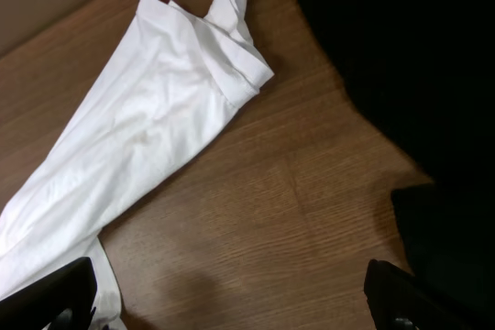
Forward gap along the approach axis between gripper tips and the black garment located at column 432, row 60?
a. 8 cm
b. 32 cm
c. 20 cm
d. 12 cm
c.
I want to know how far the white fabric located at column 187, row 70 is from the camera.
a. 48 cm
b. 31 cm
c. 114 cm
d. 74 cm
b.
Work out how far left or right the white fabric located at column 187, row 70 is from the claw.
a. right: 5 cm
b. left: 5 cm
b.
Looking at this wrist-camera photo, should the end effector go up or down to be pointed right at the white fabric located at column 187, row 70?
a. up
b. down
a.
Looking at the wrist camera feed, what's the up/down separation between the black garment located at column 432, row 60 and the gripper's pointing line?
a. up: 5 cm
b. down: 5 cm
a.
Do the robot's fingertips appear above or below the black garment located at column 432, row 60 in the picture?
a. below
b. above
a.
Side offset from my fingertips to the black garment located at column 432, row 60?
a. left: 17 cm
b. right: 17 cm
b.
